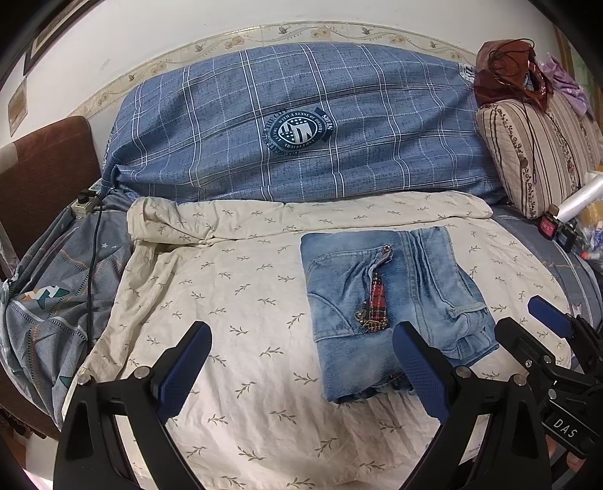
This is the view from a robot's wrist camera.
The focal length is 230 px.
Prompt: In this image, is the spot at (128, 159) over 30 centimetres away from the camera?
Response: Yes

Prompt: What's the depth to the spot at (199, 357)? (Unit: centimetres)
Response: 8.9 centimetres

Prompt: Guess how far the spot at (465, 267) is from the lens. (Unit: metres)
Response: 0.302 metres

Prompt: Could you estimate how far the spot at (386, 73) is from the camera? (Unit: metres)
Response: 0.412 metres

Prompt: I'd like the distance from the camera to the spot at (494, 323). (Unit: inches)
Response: 7.8 inches

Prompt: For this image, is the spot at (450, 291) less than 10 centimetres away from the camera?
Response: No

